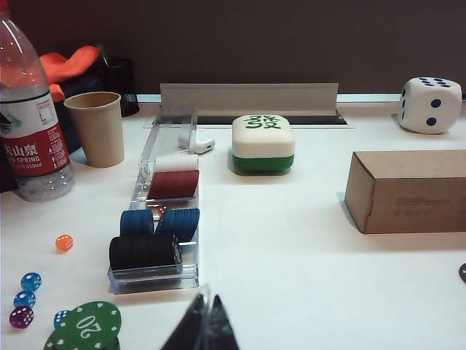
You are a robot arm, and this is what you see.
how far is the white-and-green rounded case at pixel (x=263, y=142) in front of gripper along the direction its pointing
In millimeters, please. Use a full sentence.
The approach depth from the fingertips to the white-and-green rounded case at pixel (x=263, y=142) is about 336 millimeters.

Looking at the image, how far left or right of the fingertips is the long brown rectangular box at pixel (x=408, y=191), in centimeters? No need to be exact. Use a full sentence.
Compared with the fingertips, the long brown rectangular box at pixel (x=408, y=191) sits off to the side by 17 centimeters right.

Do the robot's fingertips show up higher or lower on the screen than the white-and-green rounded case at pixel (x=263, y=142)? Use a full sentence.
In the picture, the robot's fingertips appear lower than the white-and-green rounded case at pixel (x=263, y=142).

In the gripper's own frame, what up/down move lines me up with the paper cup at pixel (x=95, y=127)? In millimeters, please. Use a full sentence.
The gripper's vertical error to the paper cup at pixel (x=95, y=127), expressed in its own frame, is 81 millimeters down.

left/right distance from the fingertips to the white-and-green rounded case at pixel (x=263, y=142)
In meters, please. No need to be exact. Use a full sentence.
Lining my fingers up with the white-and-green rounded case at pixel (x=263, y=142) takes a sideways move of 0.04 meters right.

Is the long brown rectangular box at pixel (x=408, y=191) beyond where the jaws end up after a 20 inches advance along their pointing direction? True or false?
False

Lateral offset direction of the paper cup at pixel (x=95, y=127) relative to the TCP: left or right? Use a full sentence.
The paper cup at pixel (x=95, y=127) lies to the gripper's left.

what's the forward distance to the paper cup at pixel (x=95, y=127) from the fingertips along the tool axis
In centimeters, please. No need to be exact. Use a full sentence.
To be level with the paper cup at pixel (x=95, y=127), the gripper must still advance 36 centimeters.

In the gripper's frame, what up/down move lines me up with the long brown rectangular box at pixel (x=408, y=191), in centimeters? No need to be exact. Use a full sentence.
The gripper's vertical error to the long brown rectangular box at pixel (x=408, y=191), expressed in its own frame, is 9 centimeters down.

